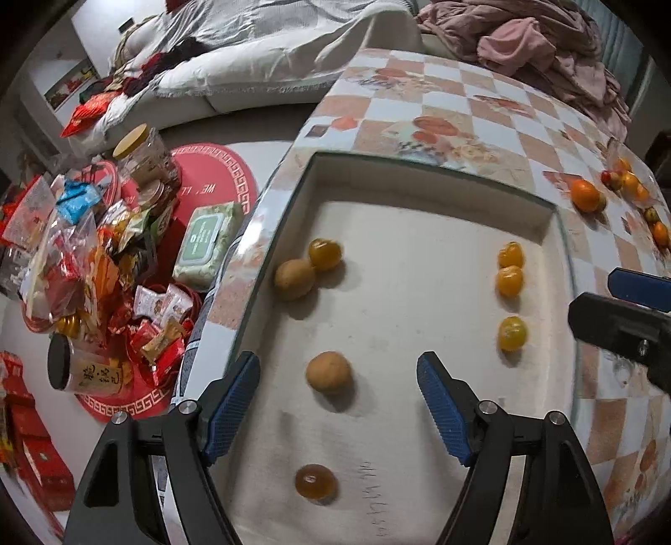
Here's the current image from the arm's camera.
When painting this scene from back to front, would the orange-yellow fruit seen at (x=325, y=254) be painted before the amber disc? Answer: Yes
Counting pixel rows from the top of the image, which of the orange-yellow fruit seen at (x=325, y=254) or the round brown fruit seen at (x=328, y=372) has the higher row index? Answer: The round brown fruit
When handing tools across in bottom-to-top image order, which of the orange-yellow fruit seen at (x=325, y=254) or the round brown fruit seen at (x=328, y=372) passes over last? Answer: The orange-yellow fruit
